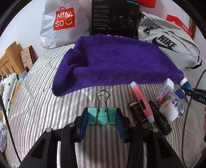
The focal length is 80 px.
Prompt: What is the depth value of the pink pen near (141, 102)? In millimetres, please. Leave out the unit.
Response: 119

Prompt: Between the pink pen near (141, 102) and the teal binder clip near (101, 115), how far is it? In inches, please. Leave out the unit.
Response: 2.7

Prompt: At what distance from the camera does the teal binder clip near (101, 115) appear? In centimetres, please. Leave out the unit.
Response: 10.8

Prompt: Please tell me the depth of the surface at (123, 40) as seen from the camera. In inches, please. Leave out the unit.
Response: 10.3

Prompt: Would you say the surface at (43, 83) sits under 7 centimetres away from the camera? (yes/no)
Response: No

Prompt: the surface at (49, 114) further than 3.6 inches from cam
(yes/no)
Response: Yes

